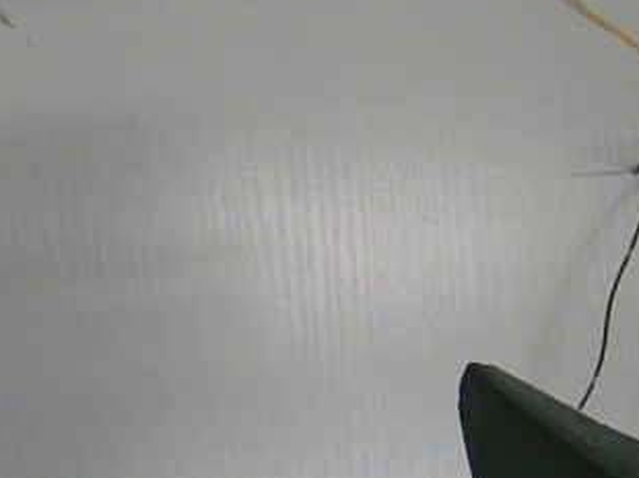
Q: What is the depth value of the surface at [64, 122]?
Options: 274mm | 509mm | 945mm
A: 274mm
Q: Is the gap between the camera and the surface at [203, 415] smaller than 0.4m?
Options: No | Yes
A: Yes
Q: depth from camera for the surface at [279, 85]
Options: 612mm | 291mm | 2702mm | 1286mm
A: 291mm
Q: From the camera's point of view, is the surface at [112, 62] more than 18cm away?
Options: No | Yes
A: Yes
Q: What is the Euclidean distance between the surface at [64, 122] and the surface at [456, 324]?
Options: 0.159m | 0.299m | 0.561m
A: 0.159m
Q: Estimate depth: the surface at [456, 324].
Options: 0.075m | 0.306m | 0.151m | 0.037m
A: 0.306m
